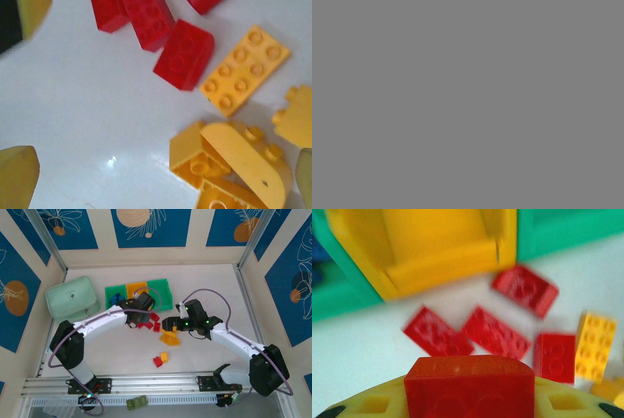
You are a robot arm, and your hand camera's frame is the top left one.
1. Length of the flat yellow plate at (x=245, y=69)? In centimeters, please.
Looks like 6.2 centimeters.
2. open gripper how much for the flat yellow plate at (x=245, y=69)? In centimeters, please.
That'd be about 3.2 centimeters.
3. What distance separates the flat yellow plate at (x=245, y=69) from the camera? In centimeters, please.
The depth is 18.5 centimeters.
